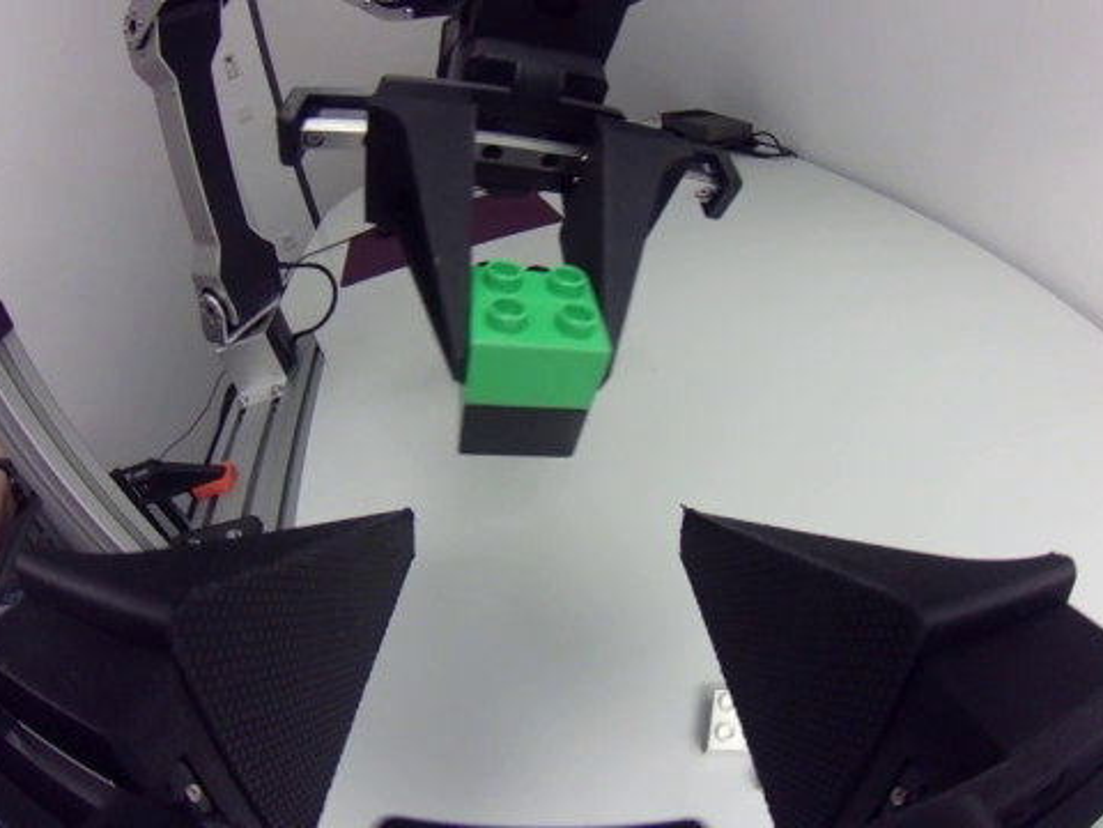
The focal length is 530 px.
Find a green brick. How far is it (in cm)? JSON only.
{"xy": [536, 332], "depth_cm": 11.5}
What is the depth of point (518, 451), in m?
0.14
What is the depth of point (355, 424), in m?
0.45
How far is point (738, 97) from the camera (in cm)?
101.4
